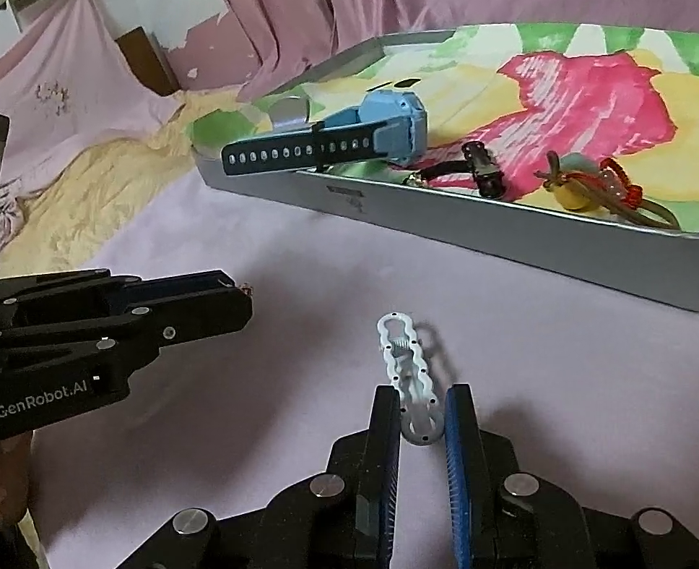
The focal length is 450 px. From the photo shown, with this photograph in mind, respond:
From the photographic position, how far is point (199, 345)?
0.672 feet

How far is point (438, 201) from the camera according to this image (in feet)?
0.56

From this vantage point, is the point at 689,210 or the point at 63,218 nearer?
the point at 689,210

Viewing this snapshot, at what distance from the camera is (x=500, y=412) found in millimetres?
133

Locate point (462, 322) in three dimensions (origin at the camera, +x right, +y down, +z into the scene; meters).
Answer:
(0.043, 0.015, 0.164)

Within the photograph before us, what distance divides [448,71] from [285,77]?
1459 millimetres

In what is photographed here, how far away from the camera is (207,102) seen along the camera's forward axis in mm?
1920

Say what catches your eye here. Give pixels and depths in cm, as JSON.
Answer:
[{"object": "white scalloped plastic hair clip", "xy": [409, 370], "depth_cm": 14.3}]

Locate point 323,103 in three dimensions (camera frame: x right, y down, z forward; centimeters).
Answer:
(-2.7, -16.4, 38.2)

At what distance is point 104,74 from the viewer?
197.6 centimetres

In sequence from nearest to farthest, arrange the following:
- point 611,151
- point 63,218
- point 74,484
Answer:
point 74,484 < point 611,151 < point 63,218

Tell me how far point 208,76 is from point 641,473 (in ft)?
8.16

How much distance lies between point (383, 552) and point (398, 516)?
0.06 m

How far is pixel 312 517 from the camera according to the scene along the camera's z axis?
6.9 centimetres

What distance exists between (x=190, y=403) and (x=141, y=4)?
2.75 m

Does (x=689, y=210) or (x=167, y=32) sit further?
(x=167, y=32)

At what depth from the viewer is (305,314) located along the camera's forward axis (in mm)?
196

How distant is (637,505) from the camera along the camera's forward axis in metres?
0.09
